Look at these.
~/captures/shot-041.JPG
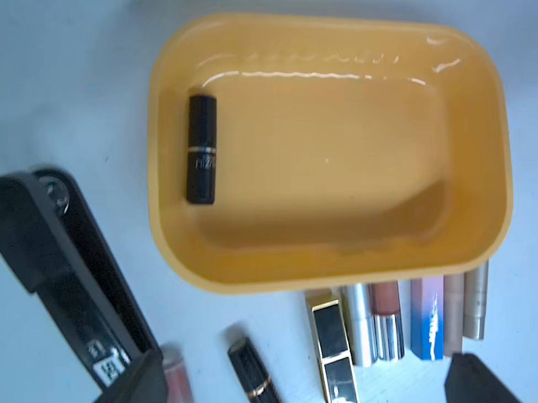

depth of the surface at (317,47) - 10.7 inches
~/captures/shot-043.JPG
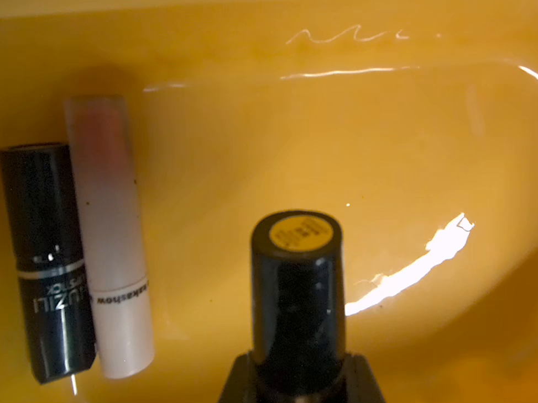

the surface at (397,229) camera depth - 6.0 inches
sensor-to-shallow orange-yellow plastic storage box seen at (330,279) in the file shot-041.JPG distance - 9.4 inches
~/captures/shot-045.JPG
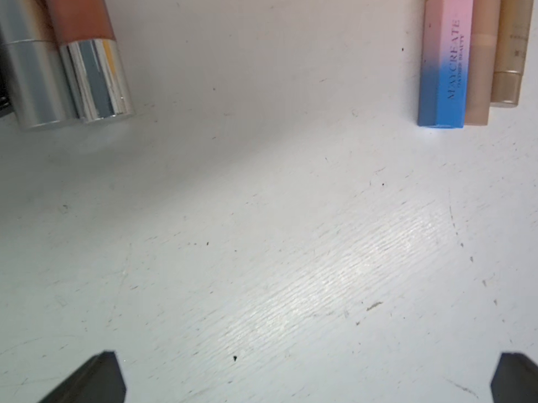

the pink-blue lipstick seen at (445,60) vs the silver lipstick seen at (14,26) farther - the pink-blue lipstick
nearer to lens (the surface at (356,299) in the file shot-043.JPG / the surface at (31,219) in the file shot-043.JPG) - the surface at (31,219) in the file shot-043.JPG
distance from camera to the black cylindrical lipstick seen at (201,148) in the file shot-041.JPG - 10.8 inches
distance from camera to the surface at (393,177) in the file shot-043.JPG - 5.8 inches
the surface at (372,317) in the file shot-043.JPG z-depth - 6.5 inches
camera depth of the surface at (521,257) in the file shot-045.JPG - 9.2 inches
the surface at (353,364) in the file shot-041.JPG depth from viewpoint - 11.3 inches
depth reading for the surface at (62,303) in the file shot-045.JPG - 7.9 inches
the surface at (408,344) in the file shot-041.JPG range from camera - 12.1 inches
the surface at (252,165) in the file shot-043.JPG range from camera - 5.6 inches
